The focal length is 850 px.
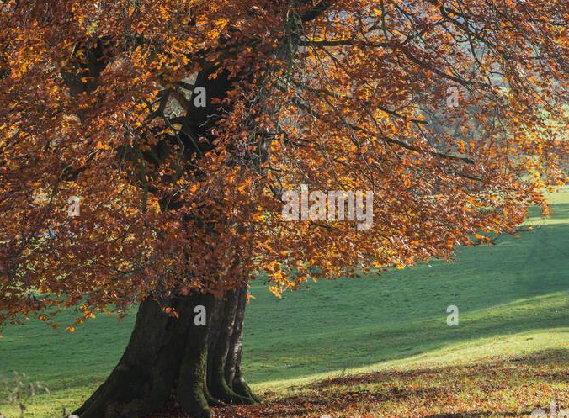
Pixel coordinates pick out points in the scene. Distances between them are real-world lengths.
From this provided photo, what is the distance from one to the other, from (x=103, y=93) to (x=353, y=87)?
4656 millimetres

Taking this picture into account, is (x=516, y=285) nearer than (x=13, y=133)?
No

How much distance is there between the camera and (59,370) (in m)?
30.6

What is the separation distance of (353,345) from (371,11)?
1907 centimetres

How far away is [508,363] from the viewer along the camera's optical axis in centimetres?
2131

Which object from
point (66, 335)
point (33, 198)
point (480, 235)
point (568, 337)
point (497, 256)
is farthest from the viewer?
point (497, 256)

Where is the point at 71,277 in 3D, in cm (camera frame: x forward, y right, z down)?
(1199, -296, 95)

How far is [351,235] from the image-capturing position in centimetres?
1384

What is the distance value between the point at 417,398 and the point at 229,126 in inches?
254

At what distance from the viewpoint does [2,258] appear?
443 inches

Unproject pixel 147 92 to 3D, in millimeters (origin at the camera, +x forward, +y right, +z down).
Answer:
(12021, -1889, -1605)

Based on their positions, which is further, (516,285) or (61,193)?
(516,285)

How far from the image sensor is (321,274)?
1521 cm

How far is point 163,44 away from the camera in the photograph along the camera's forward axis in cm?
1220

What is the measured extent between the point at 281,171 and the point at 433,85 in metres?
2.70

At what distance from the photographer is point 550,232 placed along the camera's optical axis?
57.7m

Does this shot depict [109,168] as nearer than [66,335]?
Yes

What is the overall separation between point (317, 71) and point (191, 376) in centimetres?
605

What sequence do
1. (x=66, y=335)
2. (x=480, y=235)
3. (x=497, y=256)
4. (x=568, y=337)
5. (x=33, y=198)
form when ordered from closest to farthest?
(x=33, y=198)
(x=480, y=235)
(x=568, y=337)
(x=66, y=335)
(x=497, y=256)

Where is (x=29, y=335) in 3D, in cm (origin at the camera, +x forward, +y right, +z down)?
(3917, -1155, 576)

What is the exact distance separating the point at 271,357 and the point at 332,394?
42.0 feet

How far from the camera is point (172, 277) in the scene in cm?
1303

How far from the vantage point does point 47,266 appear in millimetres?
12010
